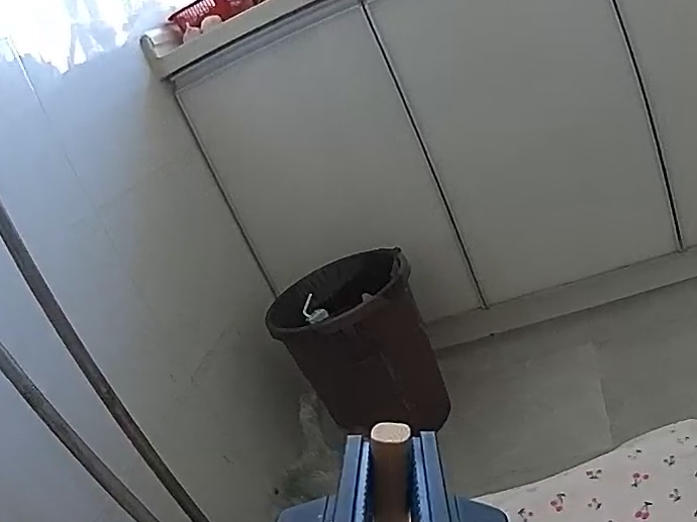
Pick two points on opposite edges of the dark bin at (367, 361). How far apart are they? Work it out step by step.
Actual span ≈ 21.6 cm
Edge pixels: (300, 370), (426, 332)
Span in the image = √((426 − 300)² + (370 − 332)²) = 132 px
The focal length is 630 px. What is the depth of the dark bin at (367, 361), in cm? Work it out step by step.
Depth = focal length × actual span / span in the image = 630 × 21.6 / 132 = 103.1 cm
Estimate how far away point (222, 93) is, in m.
1.079
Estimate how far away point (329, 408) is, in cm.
106.9
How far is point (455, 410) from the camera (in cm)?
112.6
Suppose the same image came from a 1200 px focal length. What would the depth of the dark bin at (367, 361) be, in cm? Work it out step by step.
Depth = focal length × actual span / span in the image = 1200 × 21.6 / 132 = 196.4 cm
